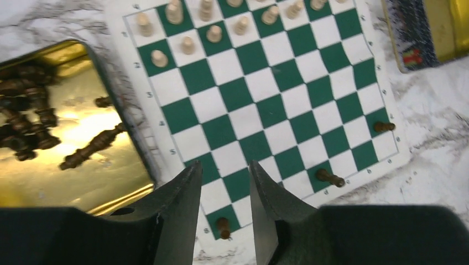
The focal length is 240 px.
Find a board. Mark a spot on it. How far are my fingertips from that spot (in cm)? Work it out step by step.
Where the fingertips would meet: at (225, 165), depth ~ 14.9 cm
Board: at (276, 99), depth ~ 31.5 cm
Ahead = object depth - fingertip depth = 31.5 - 14.9 = 16.6 cm
Right of the fingertips ~ 5.9 cm
Down from the fingertips ~ -6.6 cm
Straight-line distance = sqrt(ahead**2 + right**2 + down**2) = sqrt(16.6**2 + 5.9**2 + (-6.6)**2) = 18.8 cm
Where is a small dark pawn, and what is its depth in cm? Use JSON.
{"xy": [324, 176], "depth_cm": 31.8}
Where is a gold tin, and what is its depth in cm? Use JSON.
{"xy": [97, 187], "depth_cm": 27.8}
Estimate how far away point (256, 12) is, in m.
0.305
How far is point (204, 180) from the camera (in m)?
0.304
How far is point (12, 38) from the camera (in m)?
0.257
